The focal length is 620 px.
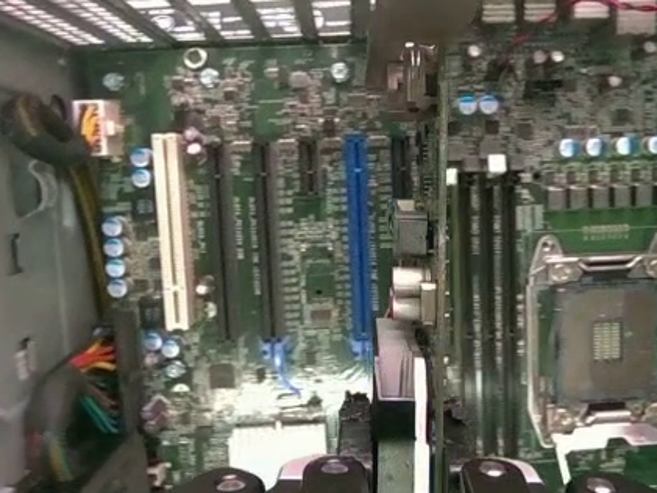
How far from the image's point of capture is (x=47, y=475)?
0.746ft

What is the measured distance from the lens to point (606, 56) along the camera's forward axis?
0.886ft

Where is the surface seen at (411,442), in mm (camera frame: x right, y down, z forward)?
(17, 41, 129)

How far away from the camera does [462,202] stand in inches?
10.90

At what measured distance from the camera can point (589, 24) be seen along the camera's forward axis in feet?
0.826

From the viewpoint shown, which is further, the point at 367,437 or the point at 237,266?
the point at 237,266

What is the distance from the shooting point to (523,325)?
11.22 inches

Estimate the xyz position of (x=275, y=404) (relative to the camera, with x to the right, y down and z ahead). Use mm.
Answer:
(-24, 74, 293)

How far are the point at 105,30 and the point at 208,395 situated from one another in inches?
6.48

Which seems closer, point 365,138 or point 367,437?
point 367,437

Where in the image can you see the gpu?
(401, 372)

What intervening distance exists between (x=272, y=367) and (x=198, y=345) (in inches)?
1.39

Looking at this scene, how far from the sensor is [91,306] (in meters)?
0.287

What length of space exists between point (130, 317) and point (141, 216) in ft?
0.150

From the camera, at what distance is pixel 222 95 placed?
0.911ft

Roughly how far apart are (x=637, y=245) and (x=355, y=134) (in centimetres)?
14.3

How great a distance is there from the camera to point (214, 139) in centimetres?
27.8

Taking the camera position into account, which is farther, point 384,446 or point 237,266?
point 237,266
